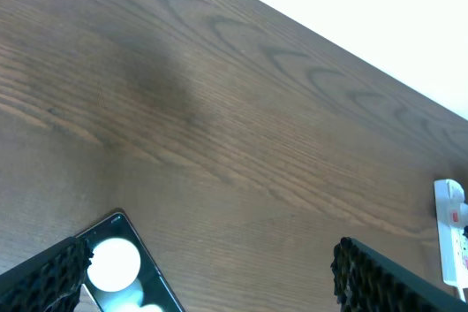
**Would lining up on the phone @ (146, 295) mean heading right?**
No.

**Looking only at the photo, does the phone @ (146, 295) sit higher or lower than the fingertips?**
Lower.

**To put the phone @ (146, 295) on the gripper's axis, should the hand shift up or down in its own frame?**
Down.

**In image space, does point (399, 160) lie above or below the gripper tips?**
Above.

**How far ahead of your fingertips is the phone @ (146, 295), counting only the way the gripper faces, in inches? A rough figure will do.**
6in.

